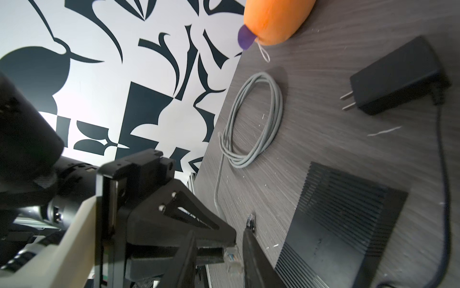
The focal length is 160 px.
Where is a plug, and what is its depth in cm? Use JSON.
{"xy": [398, 79], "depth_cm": 12.6}
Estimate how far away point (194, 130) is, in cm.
63.1
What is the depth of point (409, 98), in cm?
13.2
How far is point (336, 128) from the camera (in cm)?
18.5
